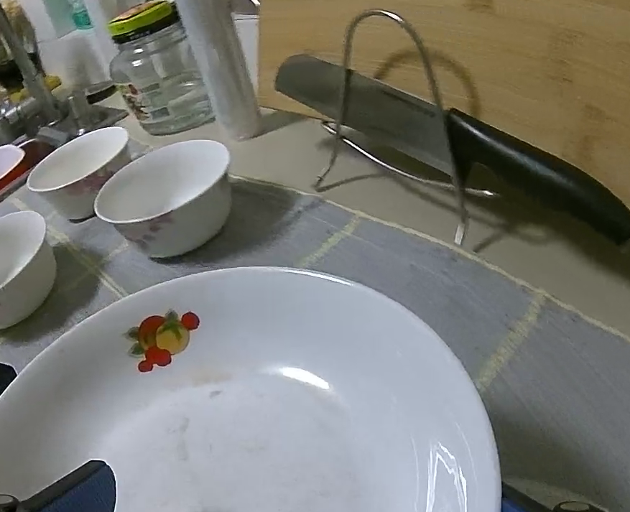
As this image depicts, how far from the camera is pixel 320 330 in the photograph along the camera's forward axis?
170mm

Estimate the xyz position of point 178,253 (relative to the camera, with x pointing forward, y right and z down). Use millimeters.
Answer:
(385, -100, -3)

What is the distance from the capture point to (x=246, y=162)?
0.496 metres

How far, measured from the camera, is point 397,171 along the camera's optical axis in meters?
0.424

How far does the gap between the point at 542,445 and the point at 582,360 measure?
5.8cm

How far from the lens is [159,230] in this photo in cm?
35.8

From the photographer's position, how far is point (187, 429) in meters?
0.167

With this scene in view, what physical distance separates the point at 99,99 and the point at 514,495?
2.822 feet

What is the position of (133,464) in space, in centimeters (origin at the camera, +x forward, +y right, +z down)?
(16.0, -6.0, 6.8)

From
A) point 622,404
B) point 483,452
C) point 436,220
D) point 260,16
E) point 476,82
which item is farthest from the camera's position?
point 260,16

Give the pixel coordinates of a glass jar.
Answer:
(163, 77)

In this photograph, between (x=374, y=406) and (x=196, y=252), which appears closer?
(x=374, y=406)

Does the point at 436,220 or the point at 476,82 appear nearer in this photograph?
the point at 476,82

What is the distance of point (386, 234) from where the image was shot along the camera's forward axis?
36.7cm

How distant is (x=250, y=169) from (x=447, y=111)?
0.729 ft

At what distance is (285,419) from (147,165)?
1.053ft

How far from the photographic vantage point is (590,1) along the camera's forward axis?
236mm

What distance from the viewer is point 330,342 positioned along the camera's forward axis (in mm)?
167
